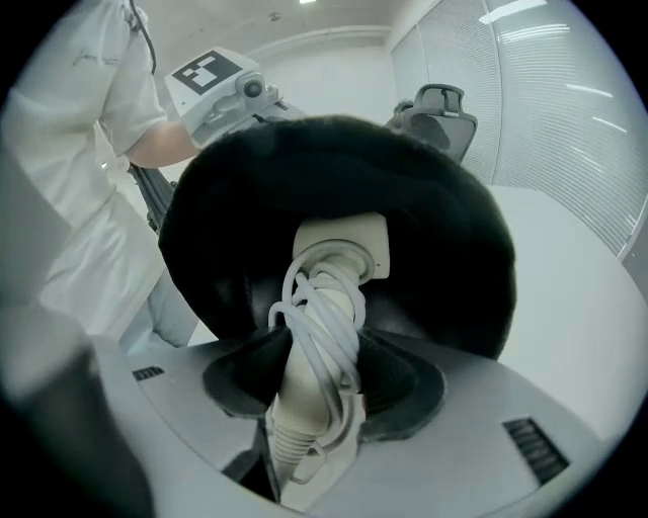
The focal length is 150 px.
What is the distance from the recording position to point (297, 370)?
0.07 meters

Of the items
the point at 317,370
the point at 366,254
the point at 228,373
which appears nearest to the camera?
the point at 228,373

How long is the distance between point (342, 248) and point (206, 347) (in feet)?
0.31

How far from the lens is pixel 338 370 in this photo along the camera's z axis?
0.07 m

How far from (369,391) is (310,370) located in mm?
41

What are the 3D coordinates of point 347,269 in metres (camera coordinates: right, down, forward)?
(0.015, 0.009, 0.105)

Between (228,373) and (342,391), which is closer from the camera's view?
(228,373)

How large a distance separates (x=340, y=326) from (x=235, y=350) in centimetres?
5.5

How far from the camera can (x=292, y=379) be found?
0.225ft

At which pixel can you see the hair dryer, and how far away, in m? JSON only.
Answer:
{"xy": [340, 251], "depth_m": 0.109}

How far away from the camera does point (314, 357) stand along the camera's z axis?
0.242 feet

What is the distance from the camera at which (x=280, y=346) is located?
7.8 cm

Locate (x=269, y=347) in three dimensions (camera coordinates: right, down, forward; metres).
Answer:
(-0.028, 0.046, 0.068)

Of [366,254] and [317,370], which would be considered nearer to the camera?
[317,370]

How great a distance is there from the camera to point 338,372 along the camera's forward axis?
0.07 m

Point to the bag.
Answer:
(444, 223)

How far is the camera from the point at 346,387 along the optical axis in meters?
0.08

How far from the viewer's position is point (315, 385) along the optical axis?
0.217 feet

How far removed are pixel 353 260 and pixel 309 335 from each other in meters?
0.06
